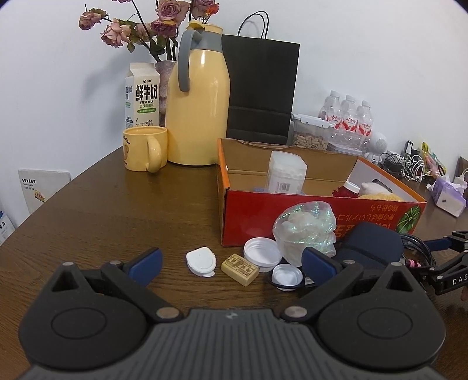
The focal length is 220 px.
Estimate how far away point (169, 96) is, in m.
0.408
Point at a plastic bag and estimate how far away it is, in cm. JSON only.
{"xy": [306, 224], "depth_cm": 18.4}
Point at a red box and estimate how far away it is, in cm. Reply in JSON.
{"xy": [249, 212], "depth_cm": 22.1}
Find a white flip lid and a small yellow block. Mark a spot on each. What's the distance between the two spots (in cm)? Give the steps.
White flip lid: at (200, 260), depth ≈ 20.0 cm
Small yellow block: at (236, 267), depth ≈ 19.9 cm
Gap across the image ≈ 3.4 cm
Depth gap = 20.0 − 19.9 = 0.1 cm
Distance = √(gap across the image² + depth gap²) = √(3.4² + 0.1²) = 3.4 cm
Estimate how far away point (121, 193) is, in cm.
32.3
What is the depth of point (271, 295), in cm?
18.4
